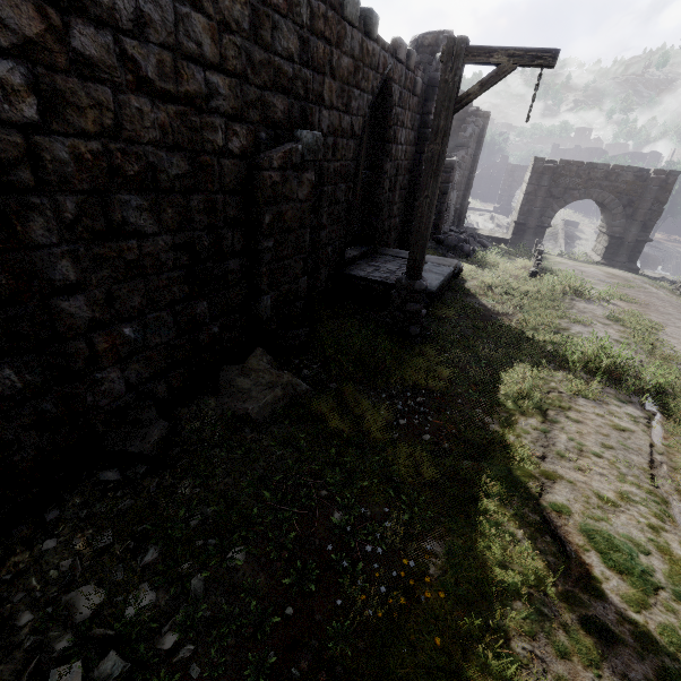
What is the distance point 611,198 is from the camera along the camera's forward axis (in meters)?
21.5

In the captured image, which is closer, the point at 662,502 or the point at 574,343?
the point at 662,502

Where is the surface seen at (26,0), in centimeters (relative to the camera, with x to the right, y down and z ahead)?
(-210, -228, 246)

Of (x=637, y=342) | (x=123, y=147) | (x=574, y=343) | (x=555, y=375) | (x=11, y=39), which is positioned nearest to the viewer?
(x=11, y=39)

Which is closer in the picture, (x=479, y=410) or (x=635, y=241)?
(x=479, y=410)

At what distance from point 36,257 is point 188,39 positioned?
256cm

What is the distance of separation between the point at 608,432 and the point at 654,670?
2.99 metres

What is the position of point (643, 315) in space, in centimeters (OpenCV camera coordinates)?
(813, -68, 964)

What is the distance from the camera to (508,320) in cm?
892

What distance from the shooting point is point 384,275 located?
29.7ft

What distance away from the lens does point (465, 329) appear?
26.5 ft

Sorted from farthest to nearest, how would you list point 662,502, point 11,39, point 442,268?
point 442,268, point 662,502, point 11,39

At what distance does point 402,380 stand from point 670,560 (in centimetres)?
352

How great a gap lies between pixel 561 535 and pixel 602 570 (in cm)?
37

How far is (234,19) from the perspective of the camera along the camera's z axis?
402 centimetres

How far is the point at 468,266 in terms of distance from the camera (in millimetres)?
13003

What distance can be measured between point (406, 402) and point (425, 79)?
10.2 meters

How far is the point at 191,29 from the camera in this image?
359cm

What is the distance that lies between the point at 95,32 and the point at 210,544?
431 centimetres

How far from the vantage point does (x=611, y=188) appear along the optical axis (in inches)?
842

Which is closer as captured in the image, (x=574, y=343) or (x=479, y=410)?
(x=479, y=410)

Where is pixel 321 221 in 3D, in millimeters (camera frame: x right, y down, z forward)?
(-367, -2374, 7222)

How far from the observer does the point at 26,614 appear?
2659 millimetres
